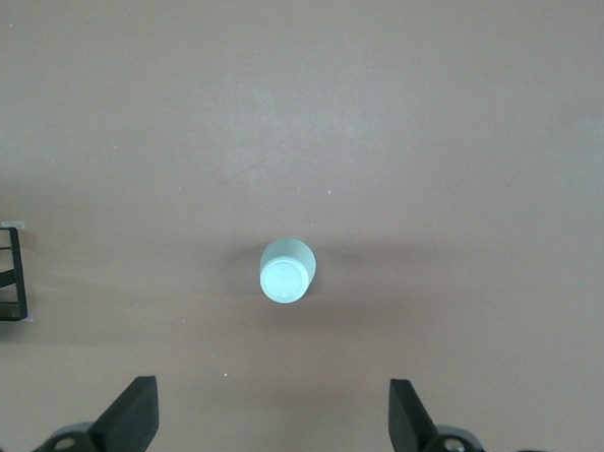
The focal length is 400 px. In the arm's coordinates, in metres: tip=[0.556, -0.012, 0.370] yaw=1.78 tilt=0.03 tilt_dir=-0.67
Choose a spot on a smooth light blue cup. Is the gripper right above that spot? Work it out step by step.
Smooth light blue cup: pixel (288, 263)
Where the gripper would land: (298, 263)
Error right in the picture: about -0.011 m
Error up in the picture: about 0.000 m
Picture right, in the arm's axes = (cos(yaw), sin(yaw)) = (cos(1.78), sin(1.78)) = (-0.208, 0.978)
Picture up, in the arm's axes = (-sin(yaw), cos(yaw)) = (-0.978, -0.208)
Move = error right * picture right + error up * picture up = -0.011 * (-0.208, 0.978) + 0.000 * (-0.978, -0.208) = (0.002, -0.011) m
New position = tip + move = (0.556, -0.012) + (0.002, -0.011) = (0.558, -0.023) m
Distance to move = sqrt(0.002^2 + (-0.011)^2) = 0.011 m
Lined up (within 0.02 m)? 0.011 < 0.02, so yes
